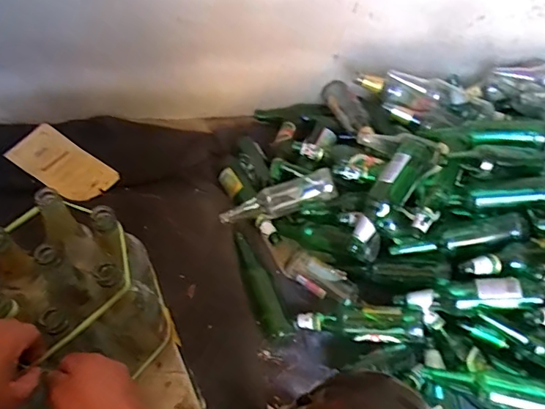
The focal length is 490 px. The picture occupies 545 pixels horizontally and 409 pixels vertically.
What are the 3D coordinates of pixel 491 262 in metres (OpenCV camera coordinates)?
(0.410, 0.111, 0.953)

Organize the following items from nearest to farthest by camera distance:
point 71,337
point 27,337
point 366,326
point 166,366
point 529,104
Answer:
point 27,337, point 71,337, point 166,366, point 366,326, point 529,104

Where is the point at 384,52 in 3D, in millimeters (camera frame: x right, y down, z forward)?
(270, -368, 1247)

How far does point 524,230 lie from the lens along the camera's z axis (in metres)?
0.996

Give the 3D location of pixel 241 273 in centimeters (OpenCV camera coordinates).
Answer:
(-6.8, 15.0, 105.8)

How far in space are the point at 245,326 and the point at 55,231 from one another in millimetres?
491

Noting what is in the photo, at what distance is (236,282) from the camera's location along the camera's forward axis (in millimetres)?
1049

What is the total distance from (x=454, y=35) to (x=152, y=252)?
873mm

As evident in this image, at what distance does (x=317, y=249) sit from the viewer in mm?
1103

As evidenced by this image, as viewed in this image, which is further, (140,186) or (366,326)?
(140,186)

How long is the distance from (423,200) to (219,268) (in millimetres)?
444

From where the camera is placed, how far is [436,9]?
1175 mm

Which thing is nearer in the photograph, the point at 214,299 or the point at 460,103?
the point at 214,299

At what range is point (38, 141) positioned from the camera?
1154 mm

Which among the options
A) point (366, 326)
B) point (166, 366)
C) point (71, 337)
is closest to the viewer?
point (71, 337)

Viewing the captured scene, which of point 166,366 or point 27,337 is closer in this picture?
point 27,337

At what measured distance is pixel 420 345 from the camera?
3.153 ft

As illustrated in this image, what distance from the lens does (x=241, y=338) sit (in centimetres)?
95.8

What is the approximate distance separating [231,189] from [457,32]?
0.653m

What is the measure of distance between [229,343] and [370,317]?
0.910 feet

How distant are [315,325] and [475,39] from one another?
0.793 m

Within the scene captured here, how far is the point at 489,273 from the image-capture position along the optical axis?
944mm

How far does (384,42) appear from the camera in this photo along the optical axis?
1.225 meters
